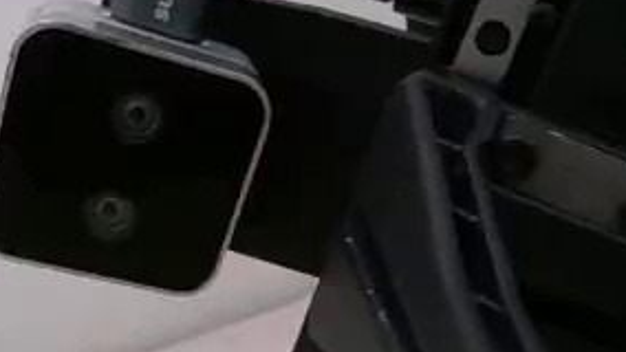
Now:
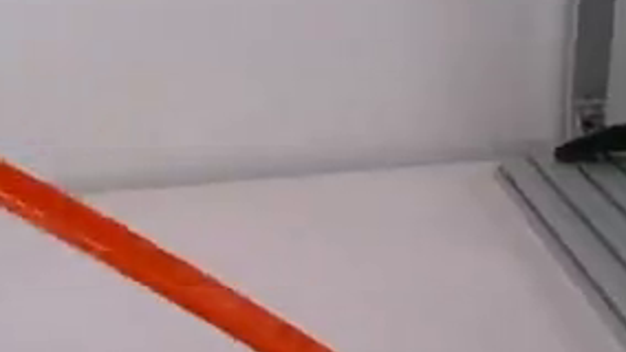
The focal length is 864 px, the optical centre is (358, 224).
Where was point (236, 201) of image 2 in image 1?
hidden
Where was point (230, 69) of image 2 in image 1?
hidden
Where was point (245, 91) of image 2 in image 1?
hidden
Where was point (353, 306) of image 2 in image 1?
out of view
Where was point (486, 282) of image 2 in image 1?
hidden
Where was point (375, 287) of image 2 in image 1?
out of view
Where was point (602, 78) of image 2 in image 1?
out of view
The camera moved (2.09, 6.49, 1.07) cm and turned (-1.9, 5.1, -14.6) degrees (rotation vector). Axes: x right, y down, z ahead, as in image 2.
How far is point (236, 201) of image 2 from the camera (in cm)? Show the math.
Same point in image 1: hidden, so can't triangulate
Depth ≈ 89.4 cm
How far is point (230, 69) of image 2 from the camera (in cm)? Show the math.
Same point in image 1: hidden, so can't triangulate
Depth ≈ 90.2 cm
